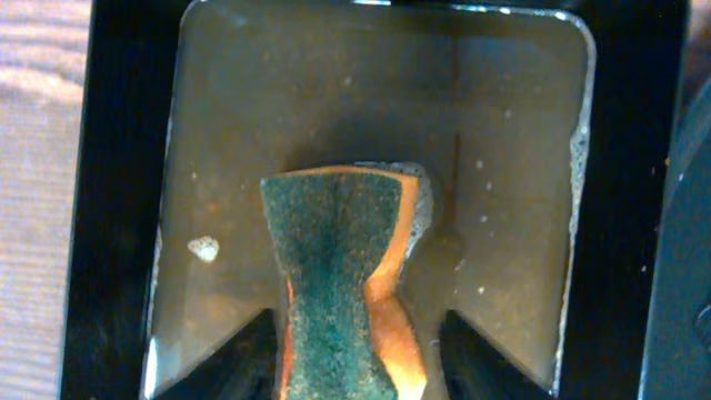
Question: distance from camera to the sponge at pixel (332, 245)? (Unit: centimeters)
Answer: around 11 centimeters

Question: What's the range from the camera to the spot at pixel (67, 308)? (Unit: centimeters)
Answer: around 12 centimeters

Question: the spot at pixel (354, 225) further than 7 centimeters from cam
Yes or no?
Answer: yes

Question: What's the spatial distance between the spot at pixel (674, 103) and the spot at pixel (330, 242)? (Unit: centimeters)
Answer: around 11 centimeters

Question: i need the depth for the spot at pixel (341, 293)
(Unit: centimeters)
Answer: around 10 centimeters

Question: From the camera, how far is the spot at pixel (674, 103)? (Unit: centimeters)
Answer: around 10 centimeters

